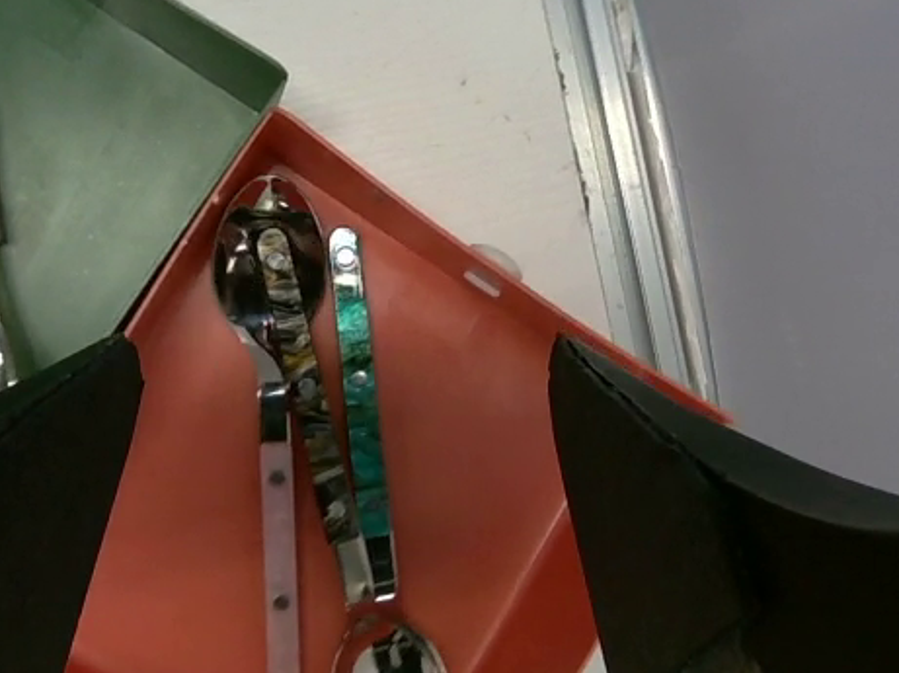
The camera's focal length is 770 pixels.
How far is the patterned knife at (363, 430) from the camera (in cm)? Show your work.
Real size ≈ 13.7 cm
Opposite edges: (341, 228), (383, 599)
Size in pixels = √((383 - 341)² + (599 - 228)²) = 373 px
Depth = focal length × real size / size in pixels = 770 × 13.7 / 373 = 28.3 cm
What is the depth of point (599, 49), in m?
0.333
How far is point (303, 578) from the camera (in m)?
0.286
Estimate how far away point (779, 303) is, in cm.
30.3
